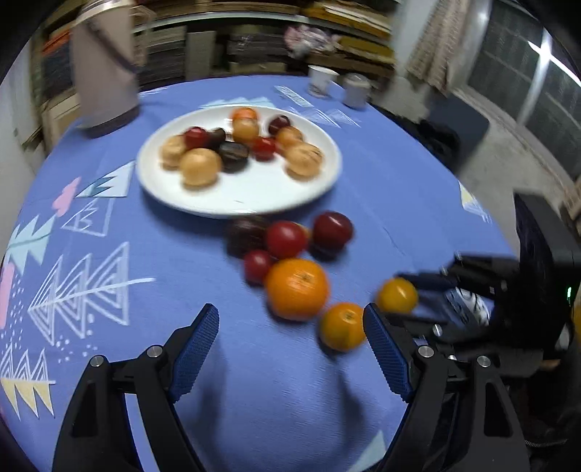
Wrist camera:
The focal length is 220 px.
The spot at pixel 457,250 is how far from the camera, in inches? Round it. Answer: About 10 inches from the camera.
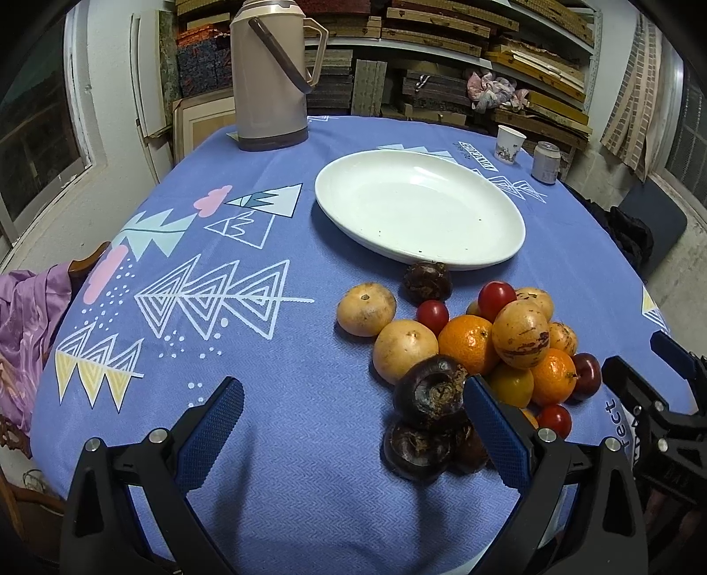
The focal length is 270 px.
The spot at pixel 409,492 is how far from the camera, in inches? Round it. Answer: About 5 inches from the camera.
